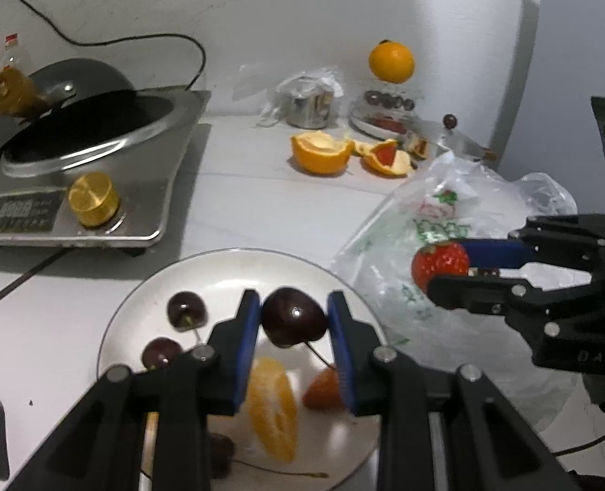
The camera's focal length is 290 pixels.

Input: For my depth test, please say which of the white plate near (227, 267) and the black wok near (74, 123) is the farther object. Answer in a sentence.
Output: Comparing the black wok near (74, 123) and the white plate near (227, 267), the more distant object is the black wok.
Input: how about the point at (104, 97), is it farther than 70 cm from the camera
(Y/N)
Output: N
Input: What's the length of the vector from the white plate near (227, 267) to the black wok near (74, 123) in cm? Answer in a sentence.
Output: As the crow flies, the white plate near (227, 267) to the black wok near (74, 123) is 28.6 cm.
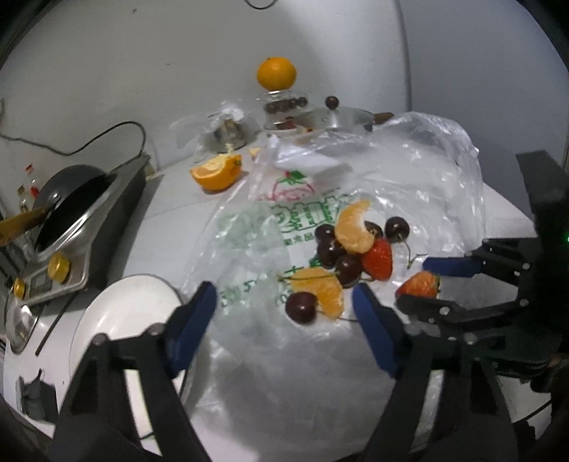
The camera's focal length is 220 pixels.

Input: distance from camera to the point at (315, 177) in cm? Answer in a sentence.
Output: Judging by eye, the point at (315, 177) is 23.5 cm from the camera.
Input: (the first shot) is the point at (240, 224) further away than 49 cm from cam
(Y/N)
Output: N
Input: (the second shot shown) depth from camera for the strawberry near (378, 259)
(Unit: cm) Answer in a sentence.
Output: The camera is separated from the strawberry near (378, 259) by 17.8 cm.
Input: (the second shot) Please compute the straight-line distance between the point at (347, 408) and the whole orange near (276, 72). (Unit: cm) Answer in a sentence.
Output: The 3D distance between the point at (347, 408) and the whole orange near (276, 72) comes to 56.2 cm.
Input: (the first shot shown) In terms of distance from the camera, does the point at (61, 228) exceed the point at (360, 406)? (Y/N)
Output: Y
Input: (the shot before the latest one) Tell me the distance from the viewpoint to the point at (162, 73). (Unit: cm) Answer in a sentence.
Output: Relative to the camera, the point at (162, 73) sits at a depth of 47.1 cm.
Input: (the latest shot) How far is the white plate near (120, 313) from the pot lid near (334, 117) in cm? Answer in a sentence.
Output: A string stretched from the white plate near (120, 313) to the pot lid near (334, 117) would measure 46.3 cm.
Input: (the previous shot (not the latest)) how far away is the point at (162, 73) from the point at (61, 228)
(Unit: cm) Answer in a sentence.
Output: distance from the point at (61, 228) to the point at (162, 73) is roughly 47.8 cm
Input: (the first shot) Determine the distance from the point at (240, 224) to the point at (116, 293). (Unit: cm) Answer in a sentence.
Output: Between the point at (240, 224) and the point at (116, 293), the distance is 14.8 cm.
